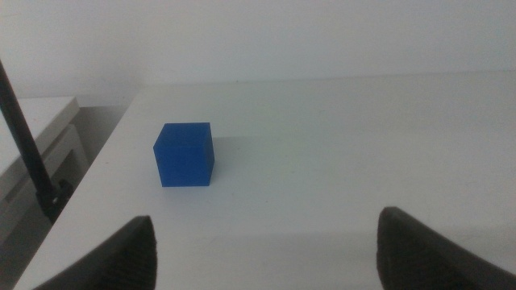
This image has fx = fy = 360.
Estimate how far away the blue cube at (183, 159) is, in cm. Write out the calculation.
True size ≈ 6.7 cm
Endpoints: (183, 124), (184, 186)
Apparent size = √((184 − 183)² + (186 − 124)²) = 62 px
Distance from the camera = focal length × true size ÷ apparent size = 360 × 6.7 ÷ 62 = 38.9 cm
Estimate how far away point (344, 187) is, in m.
0.381
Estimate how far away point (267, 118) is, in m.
0.522
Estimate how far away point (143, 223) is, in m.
0.109
